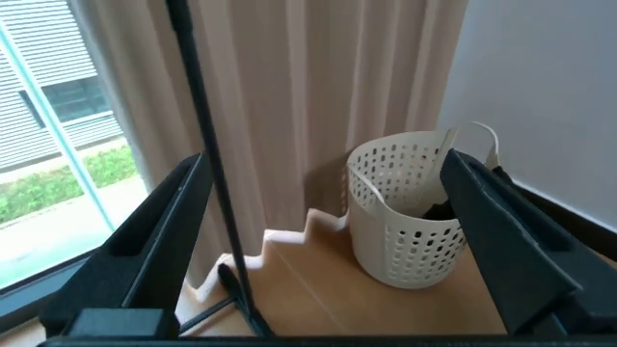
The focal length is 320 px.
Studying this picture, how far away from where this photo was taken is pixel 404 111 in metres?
1.183

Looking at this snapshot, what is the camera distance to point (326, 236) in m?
1.128

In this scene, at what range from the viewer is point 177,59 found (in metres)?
0.660

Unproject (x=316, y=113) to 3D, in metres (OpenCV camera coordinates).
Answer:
(0.043, -0.180, 0.954)

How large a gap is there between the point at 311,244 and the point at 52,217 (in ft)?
2.569

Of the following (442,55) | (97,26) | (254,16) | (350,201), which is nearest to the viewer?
(97,26)

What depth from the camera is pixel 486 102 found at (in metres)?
1.154

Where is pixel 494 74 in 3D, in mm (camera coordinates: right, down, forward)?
(677, -345, 1098)

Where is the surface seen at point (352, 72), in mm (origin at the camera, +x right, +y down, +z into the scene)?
(135, -270, 849)

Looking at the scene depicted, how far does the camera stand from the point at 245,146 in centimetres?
86.9

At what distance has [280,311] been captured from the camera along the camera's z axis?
0.899 metres

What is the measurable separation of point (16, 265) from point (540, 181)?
5.530 feet

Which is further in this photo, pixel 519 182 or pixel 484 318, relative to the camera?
pixel 519 182

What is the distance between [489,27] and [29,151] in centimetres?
140.8

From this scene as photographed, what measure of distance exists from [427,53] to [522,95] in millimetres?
346

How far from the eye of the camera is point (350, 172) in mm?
808

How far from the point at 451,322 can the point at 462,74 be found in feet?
2.873

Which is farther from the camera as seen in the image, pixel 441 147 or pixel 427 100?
pixel 427 100

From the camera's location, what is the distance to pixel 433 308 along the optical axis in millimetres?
890

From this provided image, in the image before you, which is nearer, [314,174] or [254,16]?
[254,16]

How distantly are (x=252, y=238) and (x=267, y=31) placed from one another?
58.7 centimetres

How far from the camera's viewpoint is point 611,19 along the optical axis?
818 mm

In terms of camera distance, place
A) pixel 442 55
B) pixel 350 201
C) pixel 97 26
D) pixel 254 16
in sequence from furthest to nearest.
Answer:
1. pixel 442 55
2. pixel 350 201
3. pixel 254 16
4. pixel 97 26
